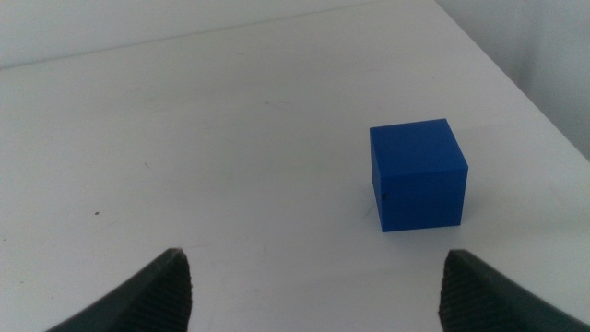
Measured sideways from the fingers, the position of the blue cube is 6.4 cm right.
The blue cube lies ahead of the gripper tips, along the gripper axis, by 12.7 cm.
